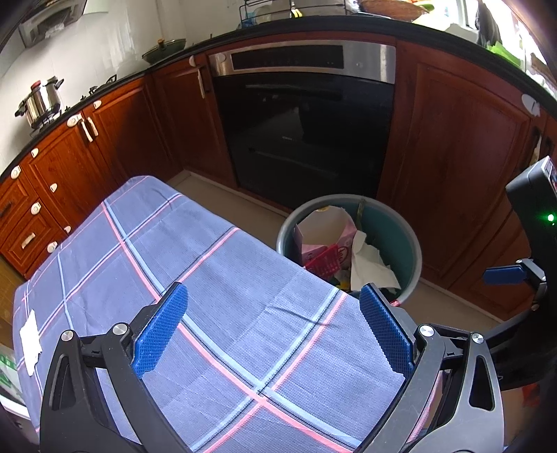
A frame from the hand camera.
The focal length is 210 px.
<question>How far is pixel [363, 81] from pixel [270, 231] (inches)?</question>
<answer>That's roughly 25.1 inches.</answer>
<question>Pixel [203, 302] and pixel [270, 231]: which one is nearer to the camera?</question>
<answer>Pixel [203, 302] is closer.</answer>
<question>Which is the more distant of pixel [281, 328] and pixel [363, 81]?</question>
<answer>Pixel [363, 81] is further.</answer>
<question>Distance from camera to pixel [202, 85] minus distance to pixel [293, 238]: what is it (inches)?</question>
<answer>The gap is 10.0 inches.</answer>
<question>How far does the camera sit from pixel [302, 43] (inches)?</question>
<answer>Maybe 14.1 inches.</answer>
